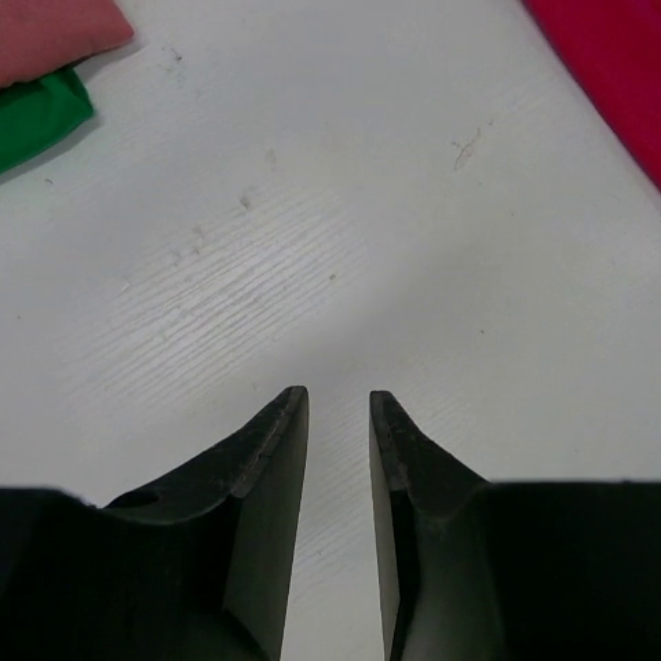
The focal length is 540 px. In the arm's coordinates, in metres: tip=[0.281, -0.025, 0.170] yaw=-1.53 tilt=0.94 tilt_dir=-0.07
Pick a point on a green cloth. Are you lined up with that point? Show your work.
Green cloth: pixel (28, 117)
Where the gripper would land, going straight down: (308, 381)
Offset right in the image ~ -0.139 m
Offset up in the image ~ 0.130 m
Image right, in the arm's axes = (cos(yaw), sin(yaw)) = (cos(-1.53), sin(-1.53)) = (0.041, -0.999)
Image up, in the arm's axes = (-sin(yaw), cos(yaw)) = (0.999, 0.041)
Move = offset right * image right + offset up * image up = -0.139 * (0.041, -0.999) + 0.130 * (0.999, 0.041) = (0.124, 0.144) m
Target = tip + move = (0.281, -0.025) + (0.124, 0.144) = (0.405, 0.119) m
Length of the move = sqrt(0.124**2 + 0.144**2) = 0.190 m
Lined up (within 0.02 m)? 0.190 >= 0.02, so no
